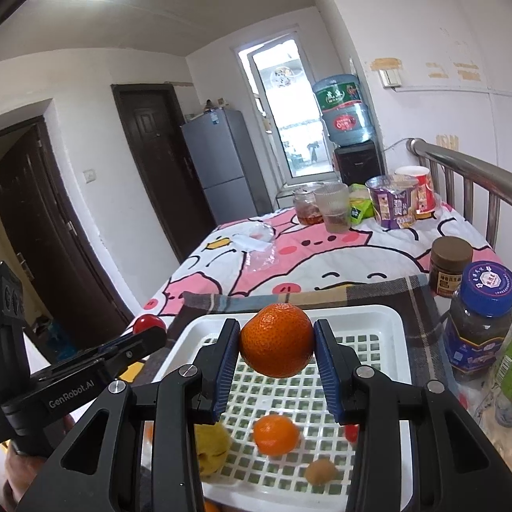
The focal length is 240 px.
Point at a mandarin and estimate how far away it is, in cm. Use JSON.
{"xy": [276, 340], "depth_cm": 10.5}
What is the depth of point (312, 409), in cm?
22.3
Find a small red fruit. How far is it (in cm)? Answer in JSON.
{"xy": [147, 320], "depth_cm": 17.6}
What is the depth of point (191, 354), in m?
0.34
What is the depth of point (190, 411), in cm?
6.4
